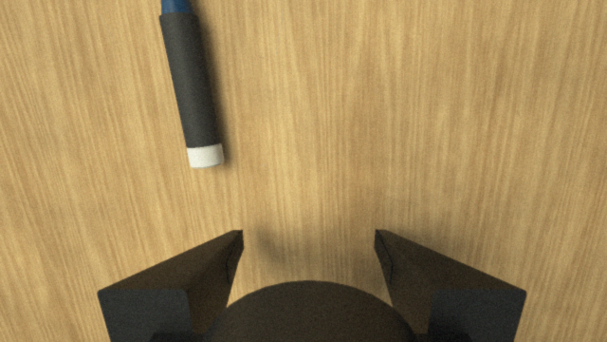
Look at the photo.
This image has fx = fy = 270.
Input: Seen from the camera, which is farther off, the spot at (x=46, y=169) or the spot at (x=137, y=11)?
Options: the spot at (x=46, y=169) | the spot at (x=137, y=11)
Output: the spot at (x=46, y=169)
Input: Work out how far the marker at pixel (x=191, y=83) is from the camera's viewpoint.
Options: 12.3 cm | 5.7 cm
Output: 12.3 cm
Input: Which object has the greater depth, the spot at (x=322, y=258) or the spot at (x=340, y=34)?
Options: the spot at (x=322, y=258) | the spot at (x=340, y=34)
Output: the spot at (x=322, y=258)
